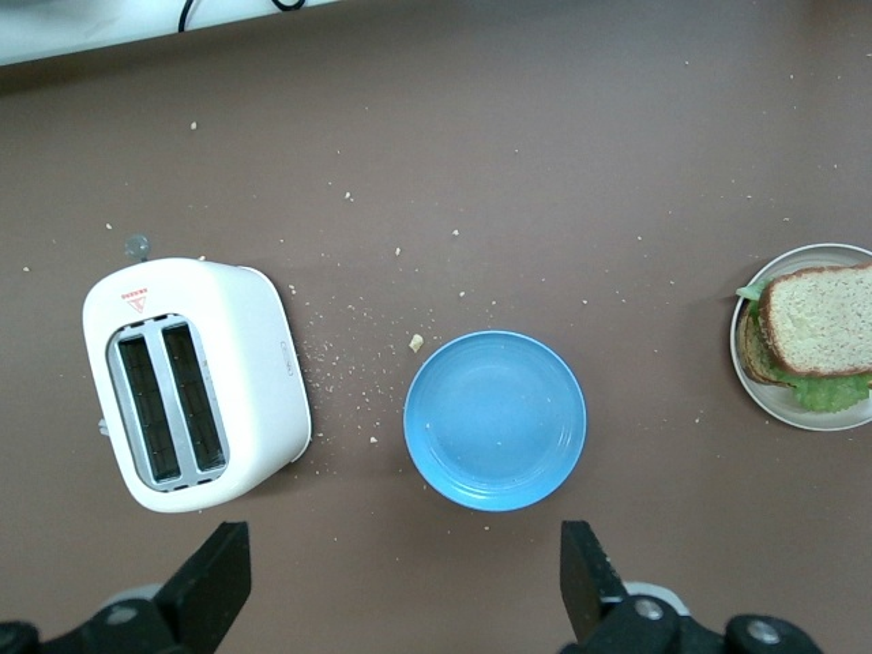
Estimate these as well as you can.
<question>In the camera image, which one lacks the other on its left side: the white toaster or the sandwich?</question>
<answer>the white toaster</answer>
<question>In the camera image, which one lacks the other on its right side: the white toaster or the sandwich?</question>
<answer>the sandwich</answer>
